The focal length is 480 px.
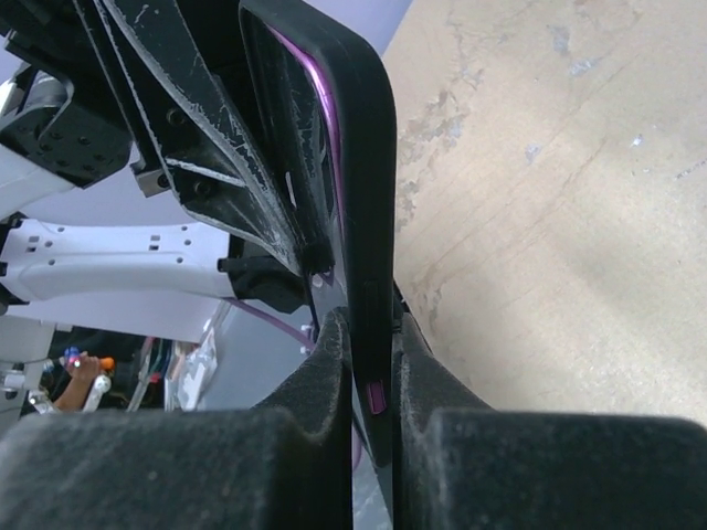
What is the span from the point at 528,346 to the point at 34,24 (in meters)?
0.337

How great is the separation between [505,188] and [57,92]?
1.014 ft

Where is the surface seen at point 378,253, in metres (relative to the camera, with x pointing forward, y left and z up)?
(0.101, -0.005, 0.002)

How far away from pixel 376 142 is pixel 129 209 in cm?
71.2

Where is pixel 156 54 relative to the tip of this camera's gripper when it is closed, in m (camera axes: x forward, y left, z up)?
(0.006, 0.069, 0.084)

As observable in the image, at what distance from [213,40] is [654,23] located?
29.1 centimetres

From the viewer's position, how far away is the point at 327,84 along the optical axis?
3.38 inches

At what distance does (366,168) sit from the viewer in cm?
9.0

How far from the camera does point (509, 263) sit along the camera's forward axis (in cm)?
36.3

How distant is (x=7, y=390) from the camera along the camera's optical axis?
110.9cm

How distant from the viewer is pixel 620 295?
28.2cm

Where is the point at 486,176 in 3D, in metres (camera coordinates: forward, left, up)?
(0.409, -0.115, 0.077)

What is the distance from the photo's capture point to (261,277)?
1.439ft

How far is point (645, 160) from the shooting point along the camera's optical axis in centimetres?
28.8

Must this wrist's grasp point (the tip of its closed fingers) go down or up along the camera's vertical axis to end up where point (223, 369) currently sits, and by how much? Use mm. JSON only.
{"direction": "down", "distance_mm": 168}

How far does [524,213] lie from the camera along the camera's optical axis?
363mm

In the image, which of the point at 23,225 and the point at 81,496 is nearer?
the point at 81,496

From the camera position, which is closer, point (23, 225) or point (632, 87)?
point (632, 87)

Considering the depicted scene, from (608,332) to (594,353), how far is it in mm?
15

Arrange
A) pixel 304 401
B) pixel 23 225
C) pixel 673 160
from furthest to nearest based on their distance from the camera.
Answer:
pixel 23 225 → pixel 673 160 → pixel 304 401

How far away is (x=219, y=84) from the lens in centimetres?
16.0

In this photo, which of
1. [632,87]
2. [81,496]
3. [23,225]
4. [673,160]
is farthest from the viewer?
[23,225]

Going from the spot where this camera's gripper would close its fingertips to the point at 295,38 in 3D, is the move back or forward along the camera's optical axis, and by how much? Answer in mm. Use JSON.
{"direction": "back", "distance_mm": 55}

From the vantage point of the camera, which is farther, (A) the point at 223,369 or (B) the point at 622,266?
(A) the point at 223,369

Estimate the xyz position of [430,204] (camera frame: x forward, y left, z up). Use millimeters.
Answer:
(469, -76, 59)

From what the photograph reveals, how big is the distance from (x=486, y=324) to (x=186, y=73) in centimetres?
28.6

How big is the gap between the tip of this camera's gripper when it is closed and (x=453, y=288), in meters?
0.274
